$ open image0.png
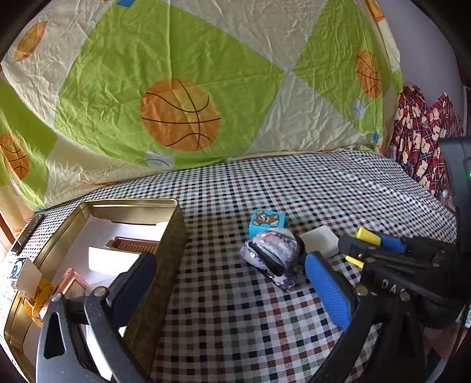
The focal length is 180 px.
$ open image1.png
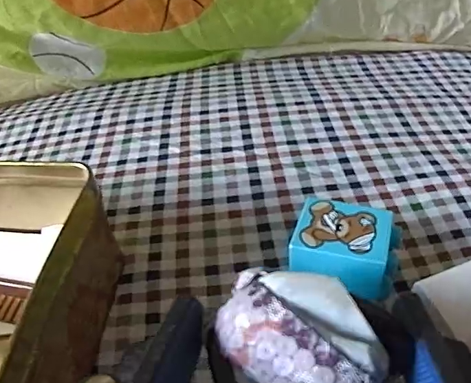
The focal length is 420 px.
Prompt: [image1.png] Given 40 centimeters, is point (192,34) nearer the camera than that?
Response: yes

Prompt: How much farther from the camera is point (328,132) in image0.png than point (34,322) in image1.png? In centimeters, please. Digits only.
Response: 27.8

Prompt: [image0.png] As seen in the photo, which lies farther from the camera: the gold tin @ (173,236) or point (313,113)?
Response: point (313,113)

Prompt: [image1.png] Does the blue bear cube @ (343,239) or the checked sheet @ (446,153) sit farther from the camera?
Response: checked sheet

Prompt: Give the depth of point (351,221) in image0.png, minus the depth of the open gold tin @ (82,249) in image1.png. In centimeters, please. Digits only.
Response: 6.6

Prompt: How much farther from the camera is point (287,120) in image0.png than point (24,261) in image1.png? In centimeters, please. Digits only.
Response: 17.3

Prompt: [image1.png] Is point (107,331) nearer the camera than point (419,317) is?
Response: no

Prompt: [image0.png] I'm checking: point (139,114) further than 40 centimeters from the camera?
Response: no

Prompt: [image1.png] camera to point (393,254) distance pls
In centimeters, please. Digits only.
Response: 15.8

